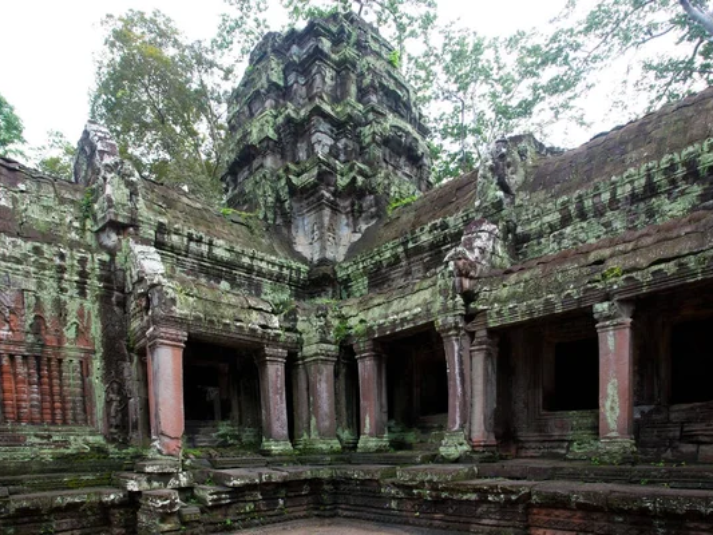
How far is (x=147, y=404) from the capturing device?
8153 millimetres

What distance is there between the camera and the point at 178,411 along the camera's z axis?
7257 millimetres

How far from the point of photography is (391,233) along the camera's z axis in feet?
38.2

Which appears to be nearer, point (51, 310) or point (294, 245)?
point (51, 310)

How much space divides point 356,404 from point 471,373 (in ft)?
10.1

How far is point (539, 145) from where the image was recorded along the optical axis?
32.9 feet

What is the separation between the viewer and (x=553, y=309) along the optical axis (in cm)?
647

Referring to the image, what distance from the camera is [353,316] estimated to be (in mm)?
9367

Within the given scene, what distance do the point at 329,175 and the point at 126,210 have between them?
202 inches

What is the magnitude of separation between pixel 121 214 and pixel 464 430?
20.6 ft

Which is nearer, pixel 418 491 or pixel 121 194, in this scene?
pixel 418 491

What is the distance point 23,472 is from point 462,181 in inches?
352

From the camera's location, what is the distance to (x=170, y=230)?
369 inches

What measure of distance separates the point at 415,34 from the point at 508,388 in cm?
1808

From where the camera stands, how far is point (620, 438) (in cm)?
574

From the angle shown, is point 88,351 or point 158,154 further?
point 158,154

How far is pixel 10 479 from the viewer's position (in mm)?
6303

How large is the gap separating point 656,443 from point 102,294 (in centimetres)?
805

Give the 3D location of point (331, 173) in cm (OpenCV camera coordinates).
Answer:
(-60, -223, 1254)

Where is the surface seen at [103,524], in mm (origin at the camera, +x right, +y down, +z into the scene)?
(-2972, 3026, 6231)

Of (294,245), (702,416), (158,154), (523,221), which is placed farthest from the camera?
(158,154)

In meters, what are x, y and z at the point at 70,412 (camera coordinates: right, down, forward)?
(-4.08, 2.07, 7.55)

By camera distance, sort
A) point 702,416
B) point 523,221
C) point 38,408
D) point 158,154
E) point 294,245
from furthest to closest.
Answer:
point 158,154
point 294,245
point 523,221
point 38,408
point 702,416
